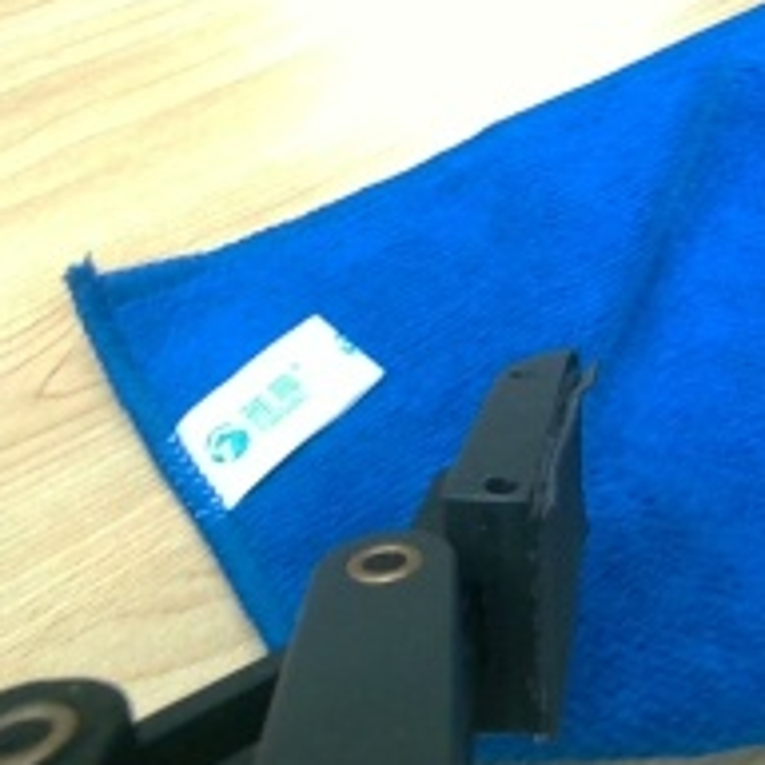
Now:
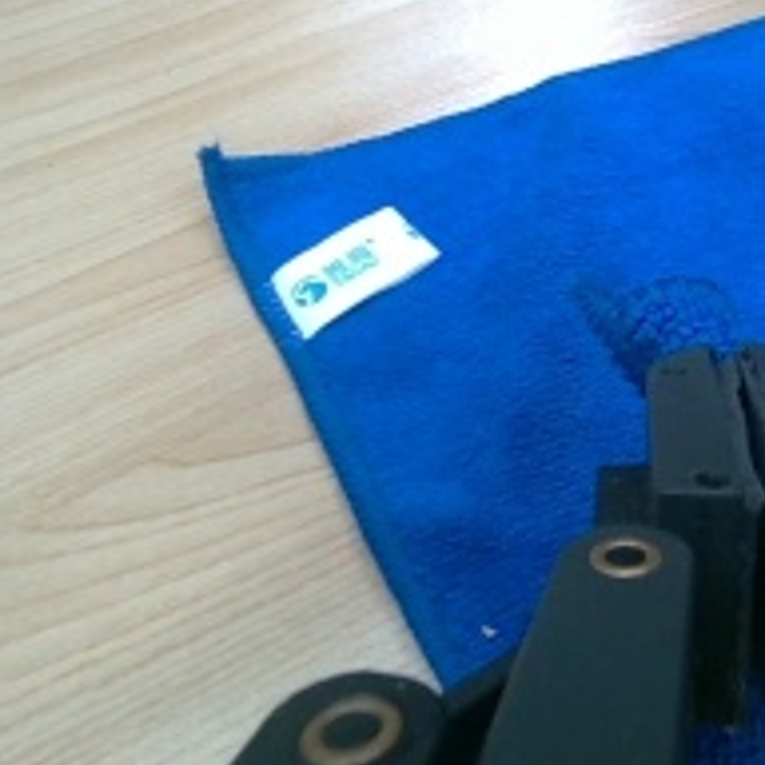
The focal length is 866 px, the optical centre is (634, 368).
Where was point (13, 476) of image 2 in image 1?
out of view
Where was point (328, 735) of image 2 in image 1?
on the gripper
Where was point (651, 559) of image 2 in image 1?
on the gripper
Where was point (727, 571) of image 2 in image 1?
on the gripper
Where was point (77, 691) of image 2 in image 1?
out of view
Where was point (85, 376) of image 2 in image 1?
out of view
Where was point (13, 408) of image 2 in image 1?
out of view
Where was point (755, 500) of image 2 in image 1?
on the gripper
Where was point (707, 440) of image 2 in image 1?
on the gripper
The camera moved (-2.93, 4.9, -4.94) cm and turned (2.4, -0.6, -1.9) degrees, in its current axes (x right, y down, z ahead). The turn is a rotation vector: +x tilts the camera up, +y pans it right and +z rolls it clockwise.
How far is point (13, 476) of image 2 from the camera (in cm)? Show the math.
In image 1: out of view, so can't triangulate
Estimated depth ≈ 16.5 cm
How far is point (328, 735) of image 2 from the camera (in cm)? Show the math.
In image 1: it moves with the camera, so can't triangulate
Estimated depth ≈ 5.8 cm
